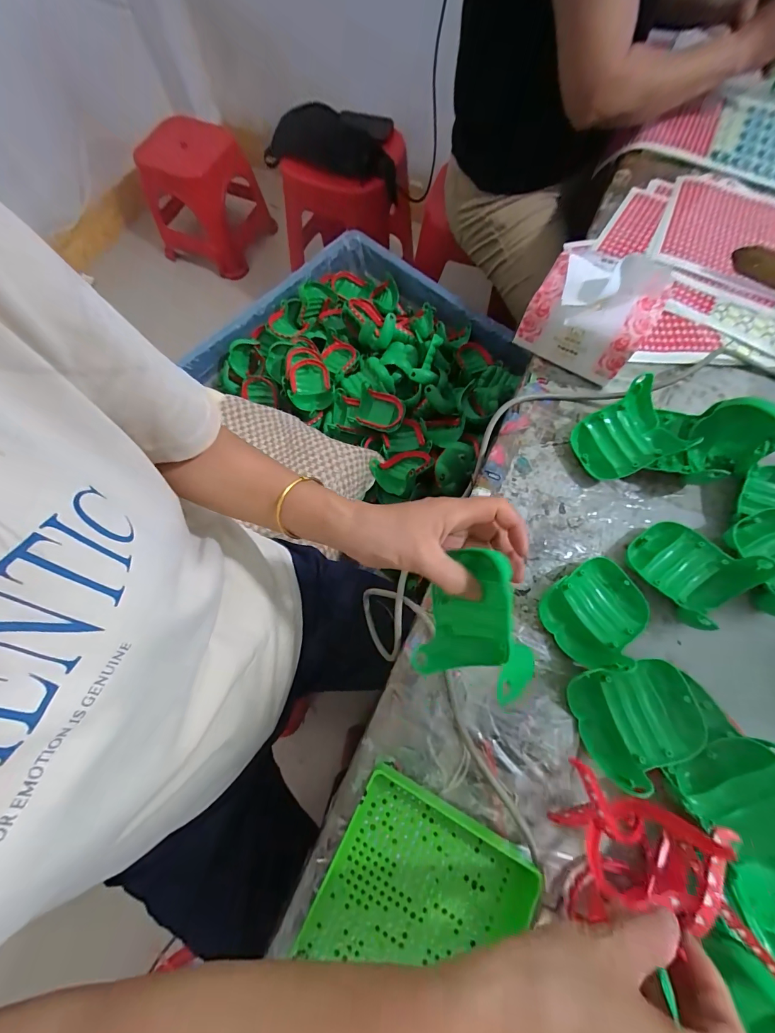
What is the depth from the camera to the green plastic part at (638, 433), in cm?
40.8
